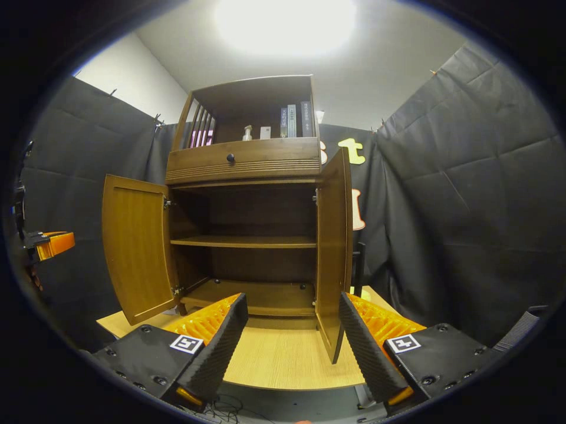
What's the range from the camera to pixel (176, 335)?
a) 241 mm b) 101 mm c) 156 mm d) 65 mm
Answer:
d
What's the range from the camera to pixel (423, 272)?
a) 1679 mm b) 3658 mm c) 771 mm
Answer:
c
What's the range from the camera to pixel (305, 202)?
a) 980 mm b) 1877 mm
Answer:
a
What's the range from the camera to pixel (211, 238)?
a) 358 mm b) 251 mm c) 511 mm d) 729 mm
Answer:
d
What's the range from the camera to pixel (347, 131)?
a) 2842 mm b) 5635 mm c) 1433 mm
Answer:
c
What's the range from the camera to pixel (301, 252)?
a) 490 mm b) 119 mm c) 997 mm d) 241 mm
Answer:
c
